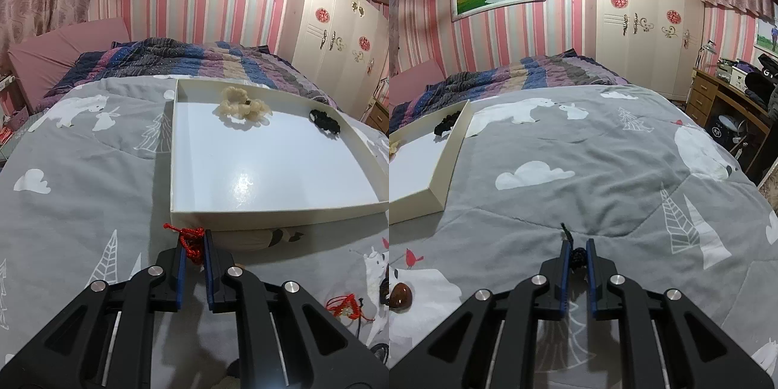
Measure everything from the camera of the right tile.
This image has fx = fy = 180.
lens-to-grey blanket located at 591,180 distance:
18.2 cm
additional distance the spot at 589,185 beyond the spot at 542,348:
9.1 cm
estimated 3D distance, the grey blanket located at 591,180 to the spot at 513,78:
149.8 cm
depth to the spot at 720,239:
14.0 cm
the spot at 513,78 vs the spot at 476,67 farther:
the spot at 476,67
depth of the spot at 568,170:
19.0 cm
